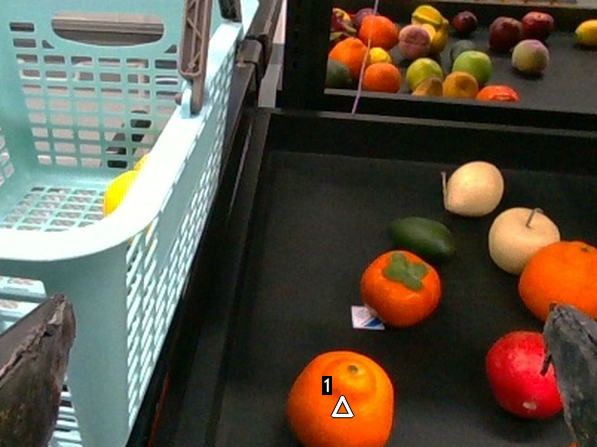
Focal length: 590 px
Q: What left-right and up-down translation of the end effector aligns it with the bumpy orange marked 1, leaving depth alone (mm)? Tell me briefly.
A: Move 62 mm right and 320 mm down.
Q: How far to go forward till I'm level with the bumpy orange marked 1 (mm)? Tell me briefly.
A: About 253 mm along the axis.
